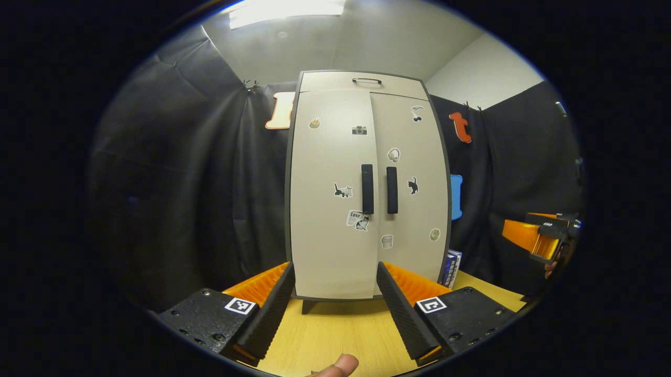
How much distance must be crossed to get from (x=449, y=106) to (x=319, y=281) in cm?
133.7

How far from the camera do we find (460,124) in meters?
0.788

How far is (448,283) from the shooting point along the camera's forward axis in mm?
479

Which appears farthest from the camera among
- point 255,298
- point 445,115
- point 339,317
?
point 445,115

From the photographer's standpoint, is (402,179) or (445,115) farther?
(445,115)

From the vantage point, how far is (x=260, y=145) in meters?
0.882

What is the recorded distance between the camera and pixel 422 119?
1.650 ft

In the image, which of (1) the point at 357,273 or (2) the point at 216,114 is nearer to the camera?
(1) the point at 357,273

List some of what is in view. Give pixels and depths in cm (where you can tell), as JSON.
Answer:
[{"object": "thin handle", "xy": [367, 80], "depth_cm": 53.2}, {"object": "shoe cabinet", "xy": [367, 188], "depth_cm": 43.7}, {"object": "wooden table", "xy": [341, 335]}]

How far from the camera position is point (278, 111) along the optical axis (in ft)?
2.864

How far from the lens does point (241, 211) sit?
31.18 inches

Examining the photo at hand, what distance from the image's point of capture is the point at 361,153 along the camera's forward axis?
1.497 feet

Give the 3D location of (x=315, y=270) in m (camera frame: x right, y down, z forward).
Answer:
(-0.056, 0.263, 0.435)

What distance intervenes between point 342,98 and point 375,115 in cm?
13.0

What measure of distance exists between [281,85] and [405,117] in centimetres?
90.6

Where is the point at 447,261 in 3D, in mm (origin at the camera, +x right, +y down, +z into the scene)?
(445, 315, 494)

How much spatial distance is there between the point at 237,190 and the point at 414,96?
3.245 feet

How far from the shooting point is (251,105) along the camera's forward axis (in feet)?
2.874
